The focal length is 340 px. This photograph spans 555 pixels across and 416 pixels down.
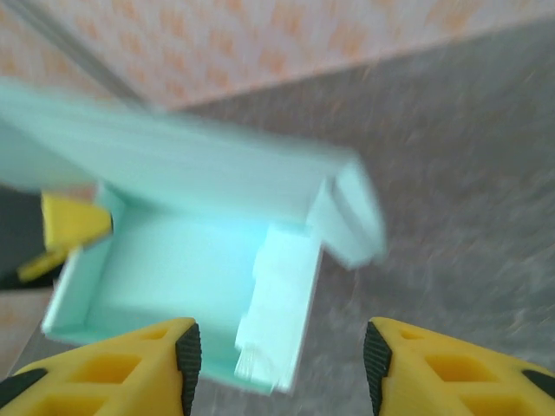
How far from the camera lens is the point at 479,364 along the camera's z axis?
0.07 meters

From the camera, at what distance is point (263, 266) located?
228 mm

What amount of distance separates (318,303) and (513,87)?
30.9 centimetres

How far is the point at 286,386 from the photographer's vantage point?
20.0cm

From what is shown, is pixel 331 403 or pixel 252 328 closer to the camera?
pixel 252 328

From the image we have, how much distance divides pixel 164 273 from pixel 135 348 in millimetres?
185

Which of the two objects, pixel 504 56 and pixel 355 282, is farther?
pixel 504 56

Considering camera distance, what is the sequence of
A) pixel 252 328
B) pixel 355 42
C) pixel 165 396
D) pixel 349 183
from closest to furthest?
pixel 165 396 → pixel 349 183 → pixel 252 328 → pixel 355 42

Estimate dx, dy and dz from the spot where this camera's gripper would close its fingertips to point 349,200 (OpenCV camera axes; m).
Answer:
(0.026, -0.037, 0.036)

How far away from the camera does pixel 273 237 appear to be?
23.3cm

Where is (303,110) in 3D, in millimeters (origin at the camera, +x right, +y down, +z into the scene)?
(35, -148, 531)

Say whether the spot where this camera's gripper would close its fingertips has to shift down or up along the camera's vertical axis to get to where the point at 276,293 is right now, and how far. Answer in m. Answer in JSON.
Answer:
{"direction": "down", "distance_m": 0.022}

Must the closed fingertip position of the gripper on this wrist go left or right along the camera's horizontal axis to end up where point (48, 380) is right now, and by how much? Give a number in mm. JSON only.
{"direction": "left", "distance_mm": 42}

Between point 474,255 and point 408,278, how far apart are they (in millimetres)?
60

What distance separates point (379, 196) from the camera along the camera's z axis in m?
0.38

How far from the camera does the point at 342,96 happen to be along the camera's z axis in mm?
498

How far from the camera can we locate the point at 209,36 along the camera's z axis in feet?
1.93

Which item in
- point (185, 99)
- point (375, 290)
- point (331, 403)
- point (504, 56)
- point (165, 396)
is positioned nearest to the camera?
point (165, 396)

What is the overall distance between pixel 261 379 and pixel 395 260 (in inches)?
7.29

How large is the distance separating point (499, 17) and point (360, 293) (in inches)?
14.39

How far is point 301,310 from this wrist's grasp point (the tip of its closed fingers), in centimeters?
12.5

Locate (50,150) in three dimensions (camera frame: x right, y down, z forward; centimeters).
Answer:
(-12.2, -2.9, 17.9)

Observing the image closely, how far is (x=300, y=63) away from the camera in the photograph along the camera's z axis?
0.57m

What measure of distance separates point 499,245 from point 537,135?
0.12 meters

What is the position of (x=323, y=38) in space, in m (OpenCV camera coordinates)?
(0.065, -0.252, 0.509)

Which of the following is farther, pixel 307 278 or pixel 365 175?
pixel 365 175

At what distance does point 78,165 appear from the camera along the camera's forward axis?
0.20 m
